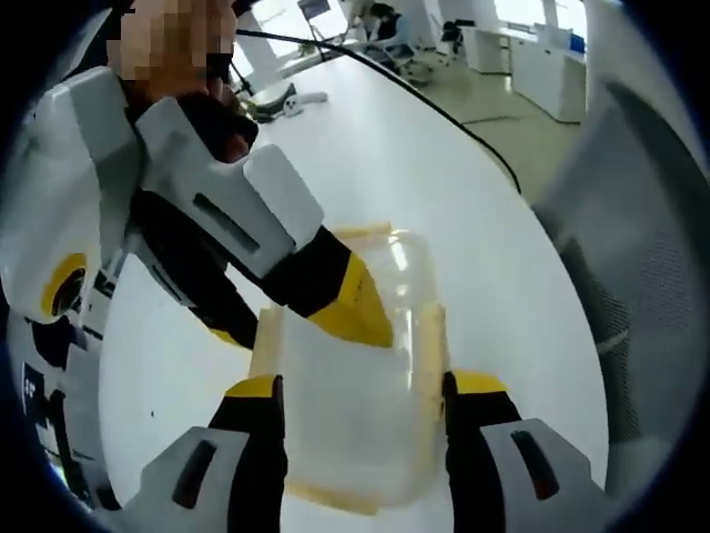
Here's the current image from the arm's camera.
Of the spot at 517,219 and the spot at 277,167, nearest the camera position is the spot at 277,167.
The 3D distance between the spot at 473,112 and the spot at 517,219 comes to 2251 mm.
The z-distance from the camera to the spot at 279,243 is 72 mm.
